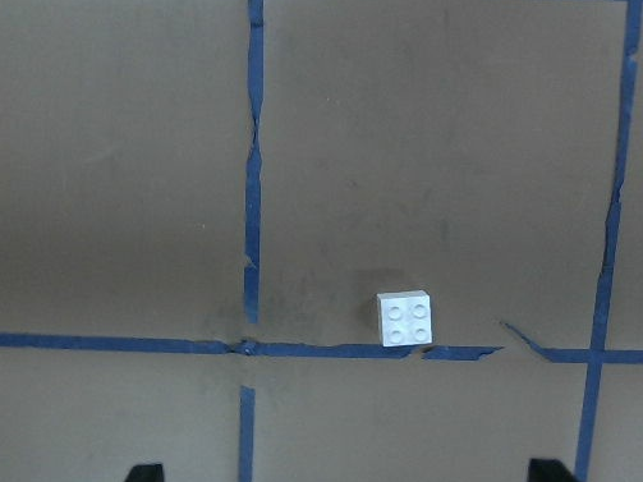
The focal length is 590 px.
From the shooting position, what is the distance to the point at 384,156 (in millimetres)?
391

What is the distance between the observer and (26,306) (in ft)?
1.29

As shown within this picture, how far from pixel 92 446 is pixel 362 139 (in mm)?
282

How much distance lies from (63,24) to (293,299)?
0.748 ft

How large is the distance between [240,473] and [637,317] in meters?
0.30

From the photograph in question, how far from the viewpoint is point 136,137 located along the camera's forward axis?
15.03 inches

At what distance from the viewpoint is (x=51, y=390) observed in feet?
1.31

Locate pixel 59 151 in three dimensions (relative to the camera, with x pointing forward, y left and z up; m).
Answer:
(0.381, 0.169, 0.058)

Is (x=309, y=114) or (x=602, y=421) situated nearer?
(x=309, y=114)

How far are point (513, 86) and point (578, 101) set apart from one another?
1.73 inches

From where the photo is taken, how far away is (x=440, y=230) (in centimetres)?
39.9

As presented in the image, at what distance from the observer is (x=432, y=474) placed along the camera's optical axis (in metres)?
0.42

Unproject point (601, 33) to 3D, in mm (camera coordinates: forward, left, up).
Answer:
(388, -177, 131)

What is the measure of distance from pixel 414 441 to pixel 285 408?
0.09 m

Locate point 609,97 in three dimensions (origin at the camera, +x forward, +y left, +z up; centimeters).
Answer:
(39.3, -18.5, 9.2)

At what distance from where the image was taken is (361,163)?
39.1cm

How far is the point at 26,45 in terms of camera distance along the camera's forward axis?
37.2cm

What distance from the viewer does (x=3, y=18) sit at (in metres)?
0.37

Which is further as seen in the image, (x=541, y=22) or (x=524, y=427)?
(x=524, y=427)

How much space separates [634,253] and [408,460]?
210 mm

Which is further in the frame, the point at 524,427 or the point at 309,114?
the point at 524,427
